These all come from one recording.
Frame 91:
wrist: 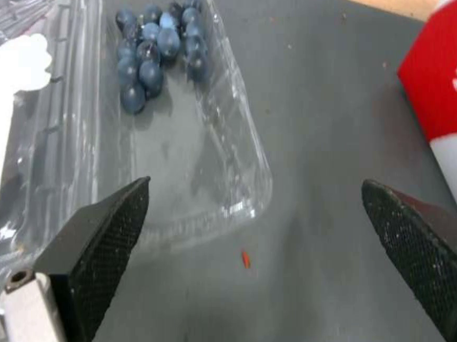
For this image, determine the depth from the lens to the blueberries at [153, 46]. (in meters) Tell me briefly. The blueberries at [153, 46] sit about 0.218 meters away.
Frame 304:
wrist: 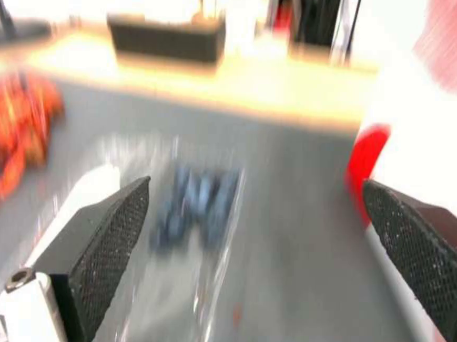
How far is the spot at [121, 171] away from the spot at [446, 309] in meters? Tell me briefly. Roughly 0.377 meters.
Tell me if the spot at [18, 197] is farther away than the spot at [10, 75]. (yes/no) No
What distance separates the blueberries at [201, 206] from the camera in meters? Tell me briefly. It's 0.337 meters away.
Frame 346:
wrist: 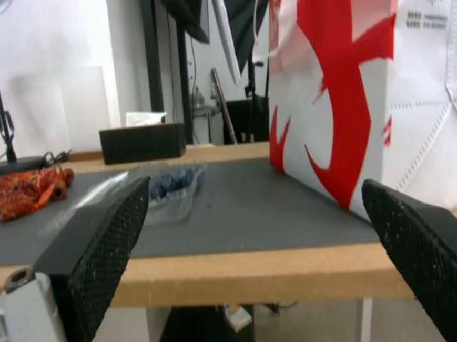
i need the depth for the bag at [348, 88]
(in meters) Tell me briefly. Somewhere near 0.282 meters.
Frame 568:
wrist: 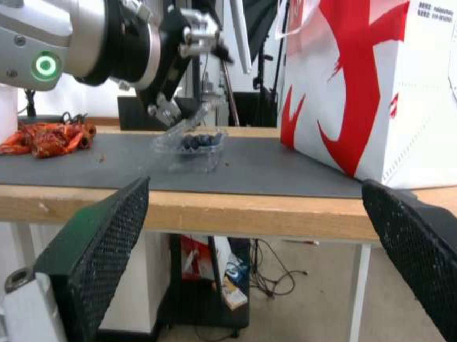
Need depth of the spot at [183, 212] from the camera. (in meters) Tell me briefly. It's roughly 0.273 meters from the lens.
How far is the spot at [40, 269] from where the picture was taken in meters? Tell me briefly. I'd estimate 0.069 meters.
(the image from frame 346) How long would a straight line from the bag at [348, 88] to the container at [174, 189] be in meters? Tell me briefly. Somewhere around 0.284 meters.
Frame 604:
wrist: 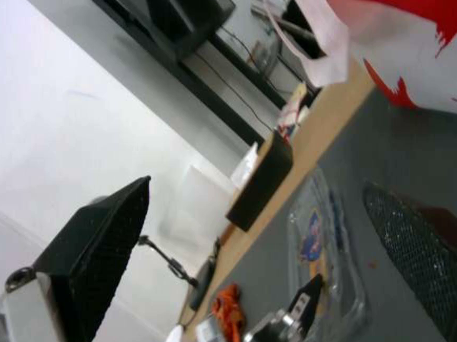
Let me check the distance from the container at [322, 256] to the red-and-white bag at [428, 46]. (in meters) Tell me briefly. About 0.264 meters.
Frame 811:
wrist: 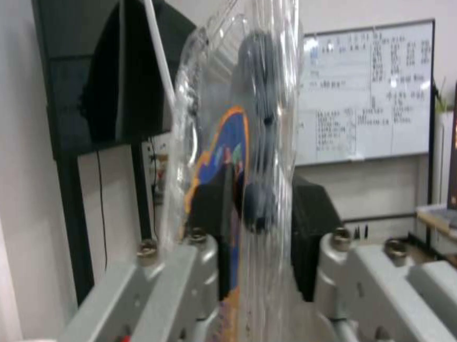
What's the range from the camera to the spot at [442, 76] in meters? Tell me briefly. It's 2.314 meters away.
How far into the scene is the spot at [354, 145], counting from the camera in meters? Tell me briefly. The depth is 2.426 meters.
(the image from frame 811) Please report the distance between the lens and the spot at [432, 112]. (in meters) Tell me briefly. Maybe 2.335 meters.
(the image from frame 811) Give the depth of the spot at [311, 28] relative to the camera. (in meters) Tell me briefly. Approximately 2.328 meters.
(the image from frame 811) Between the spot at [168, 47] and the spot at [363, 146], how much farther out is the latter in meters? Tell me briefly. I'd say 1.391 meters.
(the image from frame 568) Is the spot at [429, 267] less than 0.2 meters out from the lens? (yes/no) Yes
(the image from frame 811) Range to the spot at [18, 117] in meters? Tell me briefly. 0.694 meters, roughly.
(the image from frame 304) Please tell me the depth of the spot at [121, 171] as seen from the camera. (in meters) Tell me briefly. Close to 0.378 meters.
